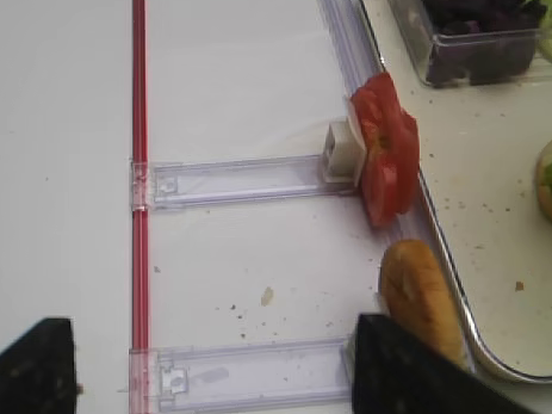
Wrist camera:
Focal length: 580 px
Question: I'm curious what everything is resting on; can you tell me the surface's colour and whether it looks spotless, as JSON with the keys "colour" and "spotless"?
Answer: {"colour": "off-white", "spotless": false}

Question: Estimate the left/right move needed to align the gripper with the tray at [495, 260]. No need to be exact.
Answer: right 7 inches

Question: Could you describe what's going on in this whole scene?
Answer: A pale work surface holds clear plastic strips or rails, with a red line running along the left. On the right are a red piece that looks like a tomato slice and a golden-brown piece that looks like bread, beside a metal-rimmed area with a clear container of dark contents at the top. Dark, blurry gripper fingers show at the bottom edge.

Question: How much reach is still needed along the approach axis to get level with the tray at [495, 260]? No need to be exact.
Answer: 8 inches

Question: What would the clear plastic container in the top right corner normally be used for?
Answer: It is normally used for holding and storing small items.

